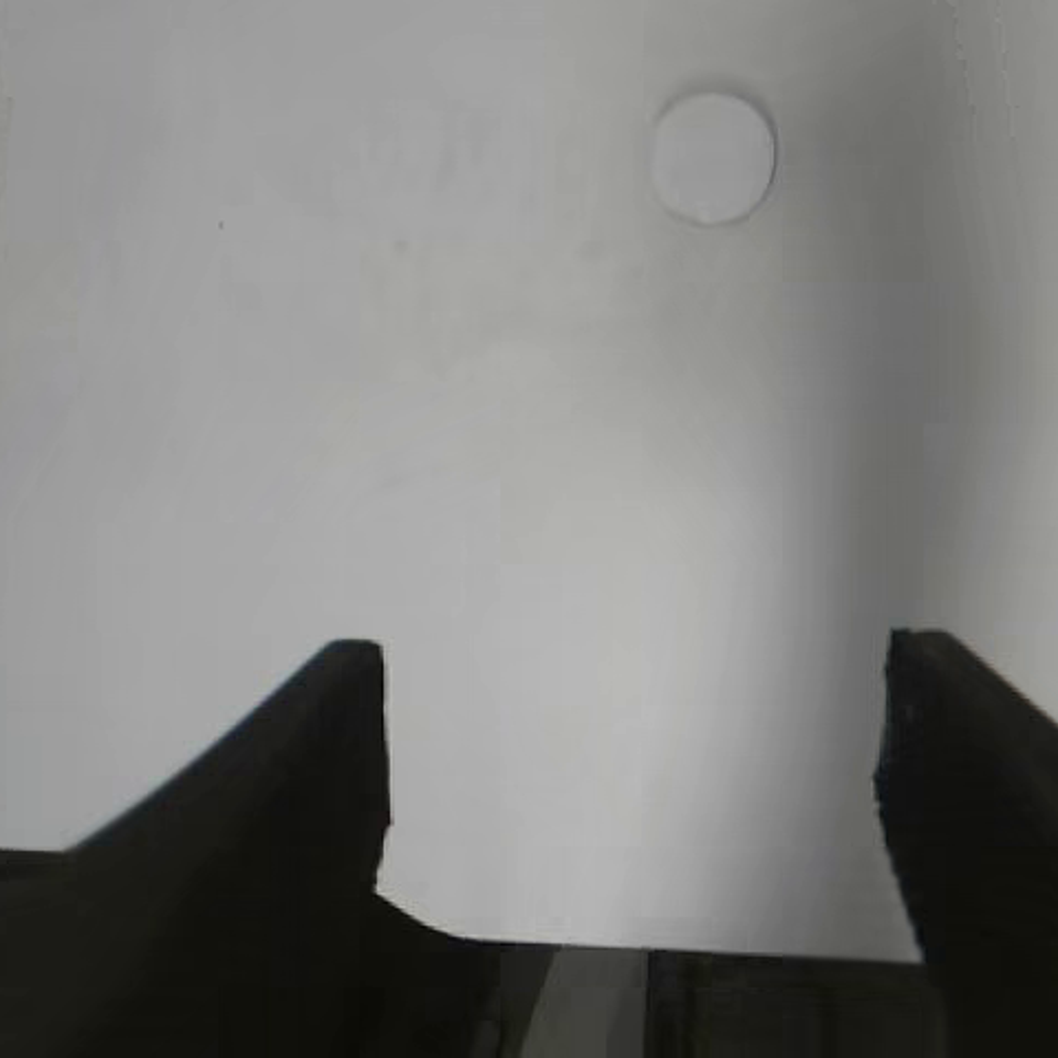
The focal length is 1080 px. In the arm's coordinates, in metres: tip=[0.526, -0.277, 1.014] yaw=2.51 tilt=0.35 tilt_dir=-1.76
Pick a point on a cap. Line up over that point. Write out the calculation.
Cap: at (713, 157)
Going straight down, the gripper lands at: (732, 488)
Offset right in the picture ≈ -0.006 m
Offset up in the picture ≈ 0.103 m
Picture right, in the arm's axes = (cos(yaw), sin(yaw)) = (cos(2.51), sin(2.51)) = (-0.807, 0.590)
Picture up, in the arm's axes = (-sin(yaw), cos(yaw)) = (-0.590, -0.807)
Move = offset right × picture right + offset up × picture up = -0.006 × (-0.807, 0.590) + 0.103 × (-0.590, -0.807) = (-0.056, -0.087) m
Goal = tip + move = (0.526, -0.277) + (-0.056, -0.087) = (0.470, -0.364) m
Length of the move = √((-0.056)² + (-0.087)²) = 0.103 m
Lined up already (within 0.02 m)? 0.103 ≥ 0.02, so no
